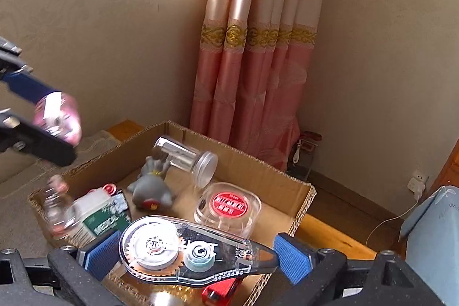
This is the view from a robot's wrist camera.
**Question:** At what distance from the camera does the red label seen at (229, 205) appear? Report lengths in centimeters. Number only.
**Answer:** 32.8

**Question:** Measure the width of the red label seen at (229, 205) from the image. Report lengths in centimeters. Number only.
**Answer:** 4.5

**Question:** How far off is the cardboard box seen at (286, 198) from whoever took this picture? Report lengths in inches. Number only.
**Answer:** 14.6

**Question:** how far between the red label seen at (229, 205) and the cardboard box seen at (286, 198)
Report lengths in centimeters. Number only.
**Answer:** 9.6

